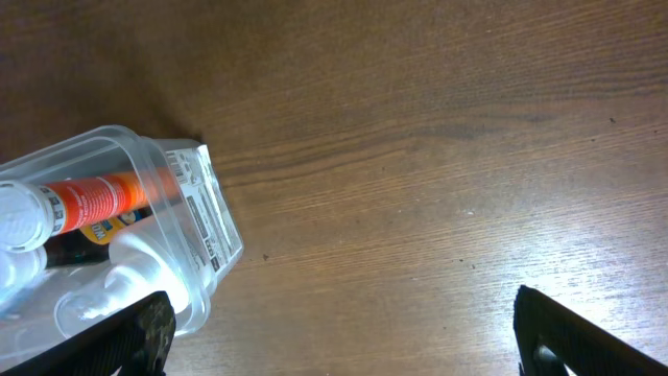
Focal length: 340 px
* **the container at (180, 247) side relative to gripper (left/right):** Left
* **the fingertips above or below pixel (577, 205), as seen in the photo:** Below
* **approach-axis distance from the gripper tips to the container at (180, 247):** 10.2 cm
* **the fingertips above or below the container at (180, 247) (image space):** Below
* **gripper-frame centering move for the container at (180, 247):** 9.4 cm to the left, 5.0 cm down
